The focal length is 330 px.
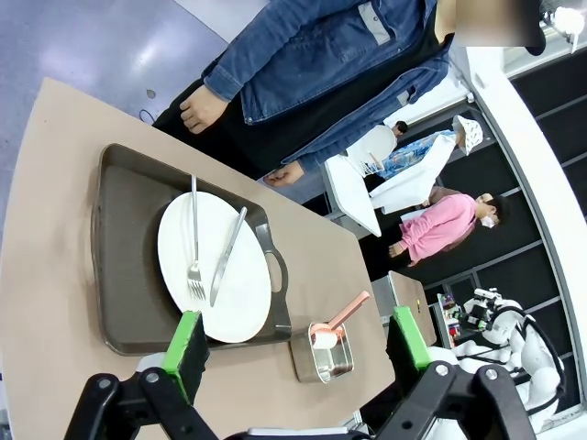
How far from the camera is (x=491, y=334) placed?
104.2cm

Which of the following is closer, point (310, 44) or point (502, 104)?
point (310, 44)

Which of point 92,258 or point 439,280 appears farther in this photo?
point 439,280

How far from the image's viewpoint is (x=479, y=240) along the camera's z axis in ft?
12.817

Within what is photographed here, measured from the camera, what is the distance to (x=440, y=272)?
166.28 inches

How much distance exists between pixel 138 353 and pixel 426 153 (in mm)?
2135

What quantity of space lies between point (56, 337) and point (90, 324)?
0.049 meters

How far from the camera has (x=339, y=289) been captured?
0.968 m

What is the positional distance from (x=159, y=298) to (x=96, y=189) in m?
0.168

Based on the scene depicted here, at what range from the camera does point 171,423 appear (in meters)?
0.076

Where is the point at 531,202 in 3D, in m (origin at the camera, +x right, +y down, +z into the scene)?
(2.898, -0.281, 3.323)

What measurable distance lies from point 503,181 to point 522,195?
316mm

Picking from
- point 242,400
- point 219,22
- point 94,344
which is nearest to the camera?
point 94,344

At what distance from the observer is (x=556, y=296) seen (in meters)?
3.033

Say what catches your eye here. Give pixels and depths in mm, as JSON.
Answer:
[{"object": "plate", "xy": [248, 302], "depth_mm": 558}]

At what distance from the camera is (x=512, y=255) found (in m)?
3.535

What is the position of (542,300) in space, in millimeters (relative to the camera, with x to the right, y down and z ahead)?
(3008, 903, 3153)

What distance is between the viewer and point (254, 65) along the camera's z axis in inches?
23.22
